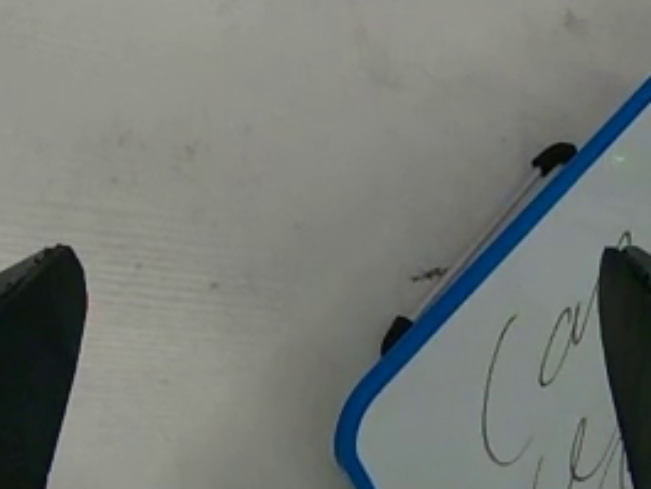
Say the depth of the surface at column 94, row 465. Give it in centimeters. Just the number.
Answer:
41.1
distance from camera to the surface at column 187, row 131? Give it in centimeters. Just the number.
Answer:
44.9
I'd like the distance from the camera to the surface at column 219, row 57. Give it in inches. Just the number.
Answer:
18.1
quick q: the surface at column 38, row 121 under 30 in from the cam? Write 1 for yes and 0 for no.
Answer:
1
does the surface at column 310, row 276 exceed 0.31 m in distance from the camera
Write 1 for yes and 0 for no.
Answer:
1
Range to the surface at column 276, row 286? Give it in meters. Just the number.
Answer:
0.449
